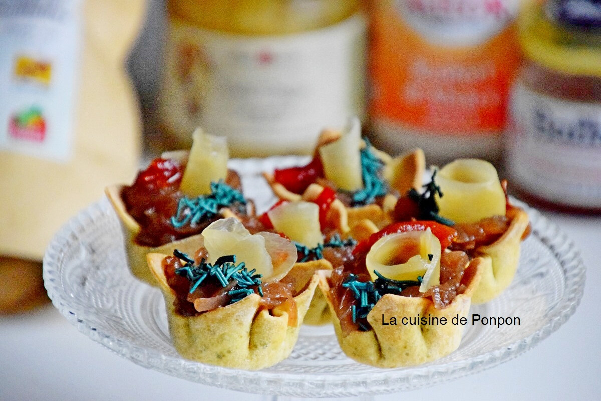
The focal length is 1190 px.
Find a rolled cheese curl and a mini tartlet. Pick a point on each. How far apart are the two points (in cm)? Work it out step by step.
Rolled cheese curl: at (406, 257), depth ≈ 38.0 cm
Mini tartlet: at (241, 318), depth ≈ 35.9 cm
Offset across the image ≈ 5.5 cm
Depth offset = 38.0 - 35.9 = 2.1 cm
Total distance = √(offset across the image² + depth offset²) = √(5.5² + 2.1²) = 5.9 cm
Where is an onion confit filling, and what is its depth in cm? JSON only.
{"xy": [227, 285], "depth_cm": 36.1}
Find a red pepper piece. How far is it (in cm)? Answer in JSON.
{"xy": [406, 227], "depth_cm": 38.8}
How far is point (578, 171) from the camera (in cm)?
55.3
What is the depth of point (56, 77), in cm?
54.3
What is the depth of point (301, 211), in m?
0.406
